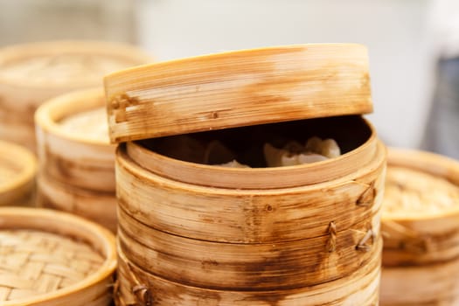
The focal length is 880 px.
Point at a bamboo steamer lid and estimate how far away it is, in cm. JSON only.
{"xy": [239, 91], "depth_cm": 59.8}
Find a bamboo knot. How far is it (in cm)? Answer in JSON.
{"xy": [331, 237], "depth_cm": 59.9}
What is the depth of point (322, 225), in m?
0.598
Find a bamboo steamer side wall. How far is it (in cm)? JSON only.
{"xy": [247, 205], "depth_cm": 58.3}
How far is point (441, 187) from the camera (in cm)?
85.8
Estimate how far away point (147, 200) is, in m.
0.620
